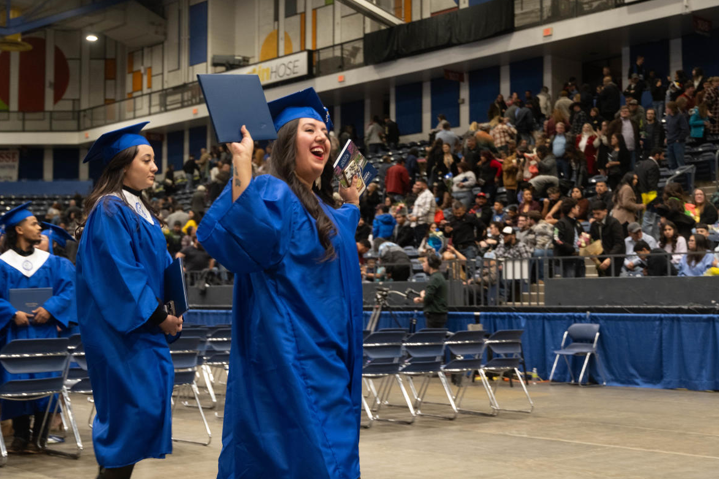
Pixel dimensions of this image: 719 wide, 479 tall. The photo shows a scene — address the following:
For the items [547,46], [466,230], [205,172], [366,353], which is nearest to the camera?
[366,353]

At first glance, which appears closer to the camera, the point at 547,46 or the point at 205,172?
the point at 547,46

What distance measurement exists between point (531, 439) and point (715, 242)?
6.14 metres

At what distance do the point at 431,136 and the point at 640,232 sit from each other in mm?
10345

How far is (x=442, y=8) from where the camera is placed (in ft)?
90.3

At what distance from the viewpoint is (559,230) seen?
13.8m

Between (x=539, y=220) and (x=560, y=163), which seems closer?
(x=539, y=220)

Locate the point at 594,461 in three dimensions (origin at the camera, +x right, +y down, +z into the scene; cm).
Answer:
(188, 178, 701)

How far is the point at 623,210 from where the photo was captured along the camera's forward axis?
1421cm

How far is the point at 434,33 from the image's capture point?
2512cm

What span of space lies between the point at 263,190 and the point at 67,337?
733 centimetres

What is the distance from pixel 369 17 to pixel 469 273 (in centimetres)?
1437

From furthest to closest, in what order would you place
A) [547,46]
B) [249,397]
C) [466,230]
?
1. [547,46]
2. [466,230]
3. [249,397]

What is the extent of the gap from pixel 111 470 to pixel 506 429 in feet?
18.5

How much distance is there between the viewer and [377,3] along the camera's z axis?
2684cm

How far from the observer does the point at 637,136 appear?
1714cm

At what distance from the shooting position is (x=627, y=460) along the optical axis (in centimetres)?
703

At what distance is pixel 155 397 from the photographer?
13.5 feet

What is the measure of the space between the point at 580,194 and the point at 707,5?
22.6 ft

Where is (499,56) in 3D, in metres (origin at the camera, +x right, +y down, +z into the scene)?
(3.92, -5.14, 24.58)

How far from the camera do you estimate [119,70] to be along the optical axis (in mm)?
40044

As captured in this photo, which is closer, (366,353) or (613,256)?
(366,353)

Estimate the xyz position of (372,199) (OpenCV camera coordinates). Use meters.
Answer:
(0.30, -0.93, 20.40)
